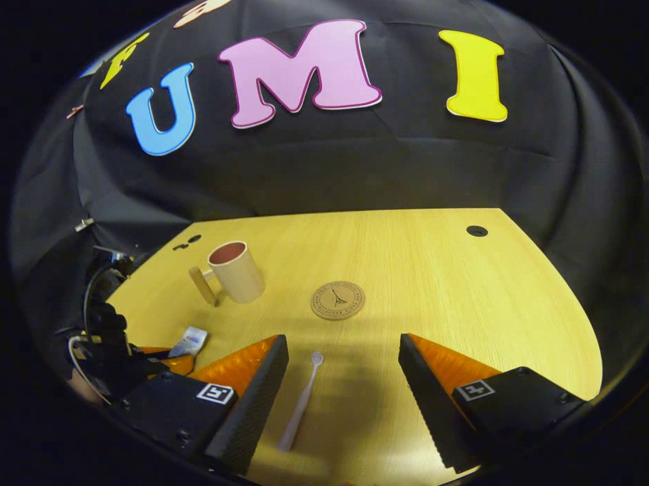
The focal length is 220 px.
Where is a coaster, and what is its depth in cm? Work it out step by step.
Position in the image: (337, 300)
Edges: (311, 301), (364, 301)
Span in the image = 364 - 311 = 53 px
True span ≈ 8.7 cm
Distance from the camera = focal length · true span / span in the image = 220 · 8.7 / 53 = 36.1 cm
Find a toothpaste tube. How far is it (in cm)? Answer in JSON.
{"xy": [189, 341], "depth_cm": 27.4}
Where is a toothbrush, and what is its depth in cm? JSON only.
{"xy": [300, 402], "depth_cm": 19.5}
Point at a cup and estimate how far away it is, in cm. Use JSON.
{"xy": [236, 271], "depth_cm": 32.9}
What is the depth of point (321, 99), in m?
0.413
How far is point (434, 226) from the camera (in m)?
0.508
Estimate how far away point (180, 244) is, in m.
0.617
